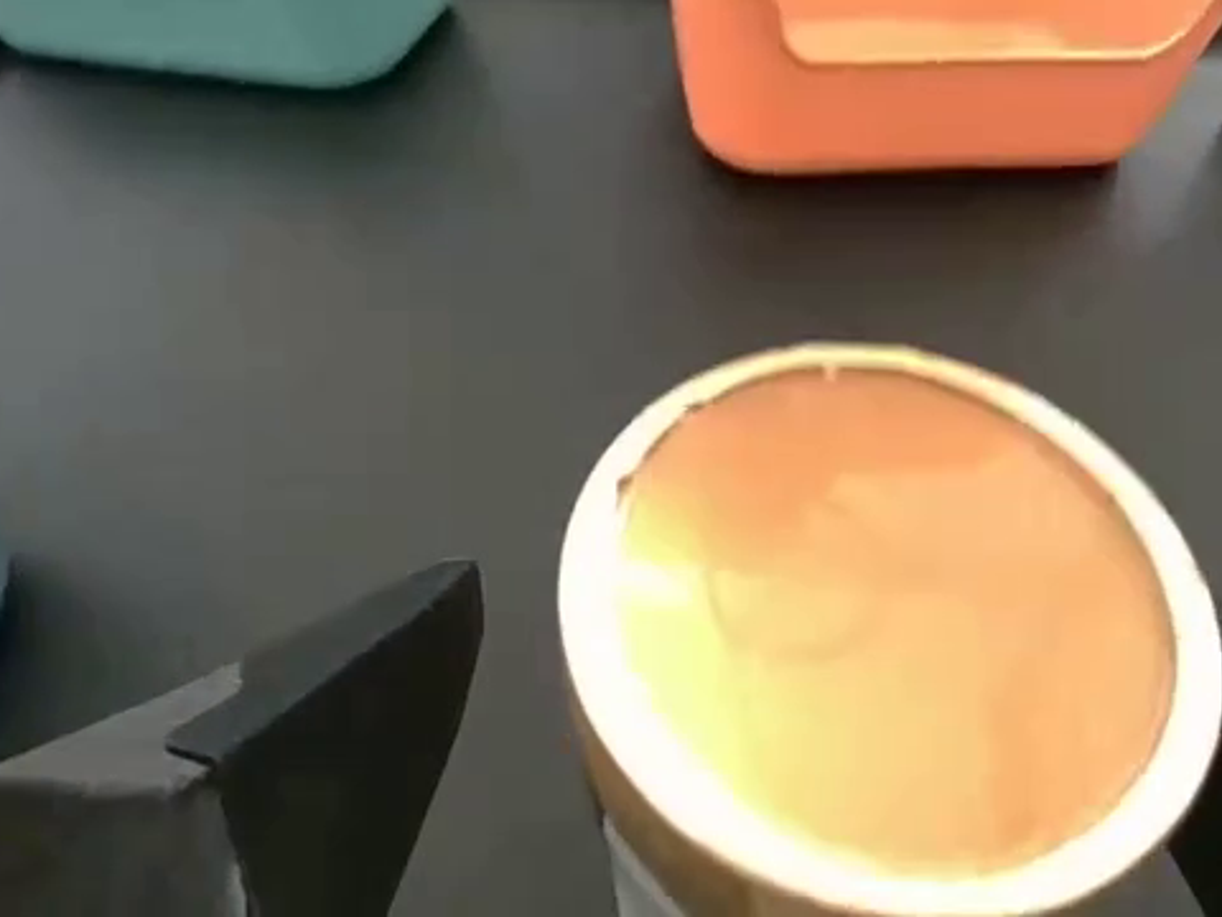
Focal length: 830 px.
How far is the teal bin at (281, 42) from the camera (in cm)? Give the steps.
Actual size ≈ 16.5 cm
Opposite edges: (8, 44), (413, 44)
Size in the image = 413 - 8 = 405 px
Depth = focal length * actual size / size in the image = 830 * 16.5 / 405 = 33.8 cm
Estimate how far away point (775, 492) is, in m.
0.094
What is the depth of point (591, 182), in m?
0.312
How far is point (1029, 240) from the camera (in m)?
0.294
